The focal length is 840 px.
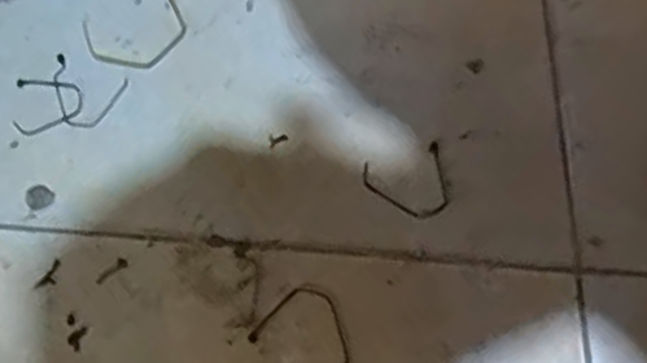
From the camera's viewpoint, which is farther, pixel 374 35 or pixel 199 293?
pixel 374 35

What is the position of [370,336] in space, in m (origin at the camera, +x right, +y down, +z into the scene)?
(0.024, 0.086, 0.486)

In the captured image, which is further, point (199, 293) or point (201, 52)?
point (201, 52)

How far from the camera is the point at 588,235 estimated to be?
52.9 cm

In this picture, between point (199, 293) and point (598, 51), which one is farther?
point (598, 51)

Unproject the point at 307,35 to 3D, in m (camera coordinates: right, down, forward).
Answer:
(-0.011, -0.099, 0.569)

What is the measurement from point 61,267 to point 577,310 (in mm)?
298

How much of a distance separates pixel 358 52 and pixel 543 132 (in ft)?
0.419

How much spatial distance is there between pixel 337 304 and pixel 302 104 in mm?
135

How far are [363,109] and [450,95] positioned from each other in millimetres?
59

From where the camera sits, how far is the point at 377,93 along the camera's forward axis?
0.562 meters

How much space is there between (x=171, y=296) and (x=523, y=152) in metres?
0.236

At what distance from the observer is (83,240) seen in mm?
497

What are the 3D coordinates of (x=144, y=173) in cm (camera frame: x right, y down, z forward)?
(-11.3, -0.5, 52.1)

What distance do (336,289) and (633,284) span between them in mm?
170

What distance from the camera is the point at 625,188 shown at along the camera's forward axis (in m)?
0.546

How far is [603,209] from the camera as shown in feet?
1.764

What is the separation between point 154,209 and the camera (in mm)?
511

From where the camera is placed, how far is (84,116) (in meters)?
0.535

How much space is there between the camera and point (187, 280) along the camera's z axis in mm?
491

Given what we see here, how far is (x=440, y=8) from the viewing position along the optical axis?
23.54 inches
